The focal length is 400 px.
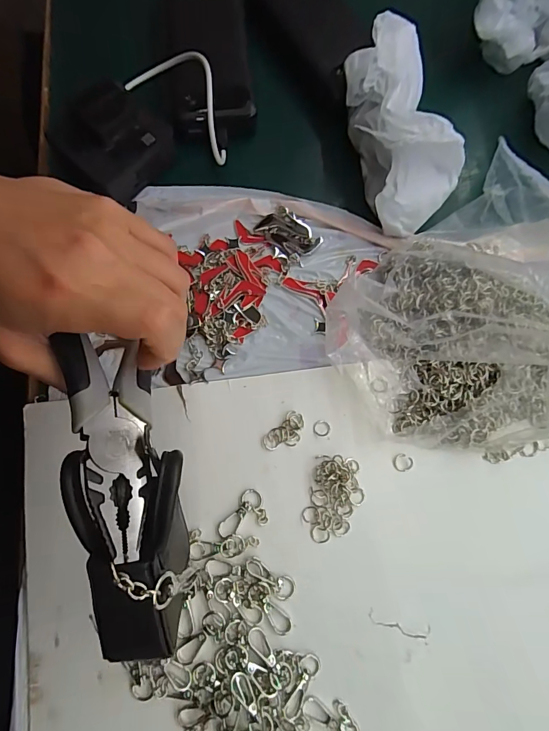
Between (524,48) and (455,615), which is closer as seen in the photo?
(455,615)

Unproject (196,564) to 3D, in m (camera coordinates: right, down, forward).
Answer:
(-0.055, 0.137, 0.260)

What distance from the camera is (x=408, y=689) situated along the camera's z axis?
0.841 ft

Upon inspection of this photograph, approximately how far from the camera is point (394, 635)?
10.43 inches

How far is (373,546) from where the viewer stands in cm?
28.2

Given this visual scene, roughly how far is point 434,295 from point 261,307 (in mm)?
129

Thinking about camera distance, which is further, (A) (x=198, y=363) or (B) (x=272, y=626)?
(A) (x=198, y=363)

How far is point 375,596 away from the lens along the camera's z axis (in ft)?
0.89

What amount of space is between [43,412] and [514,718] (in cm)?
38.3

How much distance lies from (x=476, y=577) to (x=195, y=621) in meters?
0.20

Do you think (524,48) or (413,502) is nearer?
(413,502)

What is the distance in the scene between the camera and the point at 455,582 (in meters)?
0.28

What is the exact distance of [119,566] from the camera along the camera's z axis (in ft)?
0.53

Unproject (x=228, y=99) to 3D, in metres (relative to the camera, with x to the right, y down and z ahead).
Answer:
(-0.041, -0.219, 0.347)

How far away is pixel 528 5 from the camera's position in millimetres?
370

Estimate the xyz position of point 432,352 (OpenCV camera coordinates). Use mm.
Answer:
(115, -8, 308)

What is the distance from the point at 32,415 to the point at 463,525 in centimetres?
32.6

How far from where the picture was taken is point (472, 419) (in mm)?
295

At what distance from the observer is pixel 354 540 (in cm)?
28.1

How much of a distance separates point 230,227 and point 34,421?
0.731 feet

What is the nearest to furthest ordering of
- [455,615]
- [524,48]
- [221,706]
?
[221,706] → [455,615] → [524,48]

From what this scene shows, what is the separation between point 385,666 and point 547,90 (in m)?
0.47

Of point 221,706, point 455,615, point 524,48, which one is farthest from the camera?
point 524,48
